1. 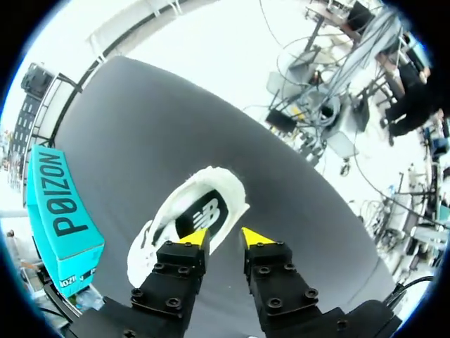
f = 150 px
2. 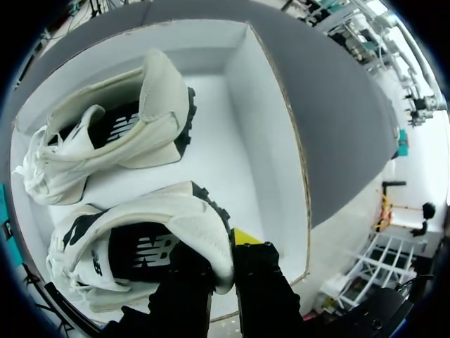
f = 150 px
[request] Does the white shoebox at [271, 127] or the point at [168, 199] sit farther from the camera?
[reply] white shoebox at [271, 127]
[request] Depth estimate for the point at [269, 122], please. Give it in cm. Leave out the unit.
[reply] 13.5
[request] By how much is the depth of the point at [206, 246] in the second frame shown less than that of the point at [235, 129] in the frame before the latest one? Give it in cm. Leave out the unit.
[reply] 17.6
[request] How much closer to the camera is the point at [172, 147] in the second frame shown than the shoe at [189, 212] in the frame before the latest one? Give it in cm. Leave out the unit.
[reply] 3.8
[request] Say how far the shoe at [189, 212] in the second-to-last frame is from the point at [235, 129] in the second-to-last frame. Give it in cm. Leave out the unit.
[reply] 15.6
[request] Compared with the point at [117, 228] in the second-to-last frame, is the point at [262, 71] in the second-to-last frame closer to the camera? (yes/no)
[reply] no
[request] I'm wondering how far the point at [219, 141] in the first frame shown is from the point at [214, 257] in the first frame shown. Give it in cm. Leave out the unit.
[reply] 20.7
